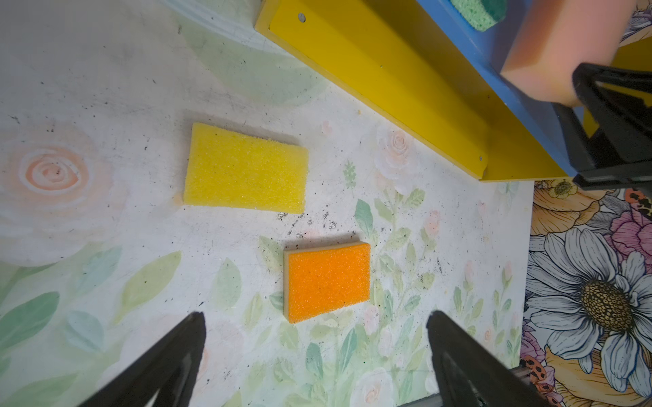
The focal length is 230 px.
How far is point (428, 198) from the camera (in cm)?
39.8
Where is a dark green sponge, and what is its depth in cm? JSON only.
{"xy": [481, 14], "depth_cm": 18.0}
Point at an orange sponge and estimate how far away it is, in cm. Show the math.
Position in the image: (327, 273)
Opposite edges: (323, 247), (331, 310)
Apparent size = sqrt((331 - 323)**2 + (310 - 247)**2) = 64 px
Physical size ~ 7.1 cm
Depth = focal length * physical size / apparent size = 230 * 7.1 / 64 = 25.5 cm
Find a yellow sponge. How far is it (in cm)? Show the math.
Position in the image: (245, 171)
Opposite edges: (188, 163), (306, 177)
Apparent size = sqrt((306 - 188)**2 + (177 - 163)**2) = 119 px
Physical size ~ 11.4 cm
Depth = focal length * physical size / apparent size = 230 * 11.4 / 119 = 22.0 cm
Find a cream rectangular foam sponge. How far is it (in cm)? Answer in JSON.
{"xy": [571, 31], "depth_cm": 17.7}
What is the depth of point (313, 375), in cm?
28.1
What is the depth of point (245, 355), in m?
0.24
